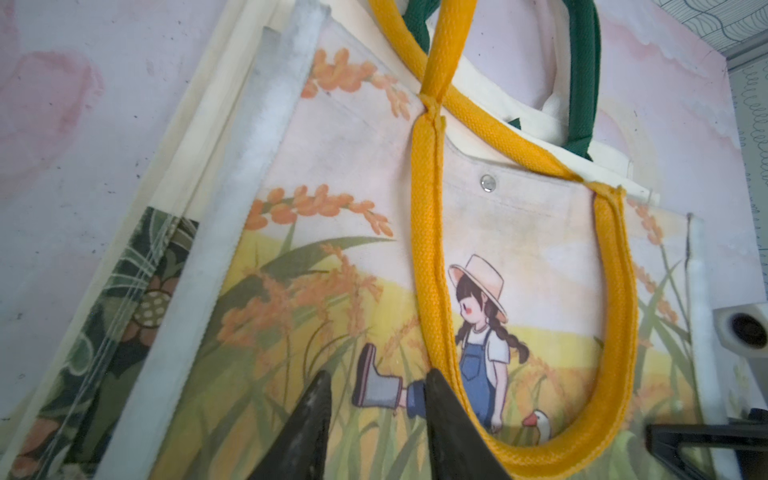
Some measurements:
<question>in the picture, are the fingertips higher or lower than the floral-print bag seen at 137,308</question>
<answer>Lower.</answer>
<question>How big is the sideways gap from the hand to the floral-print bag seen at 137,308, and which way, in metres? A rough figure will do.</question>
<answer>0.10 m to the left.</answer>
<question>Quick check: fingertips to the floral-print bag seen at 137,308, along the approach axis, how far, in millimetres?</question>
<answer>~25 mm.</answer>
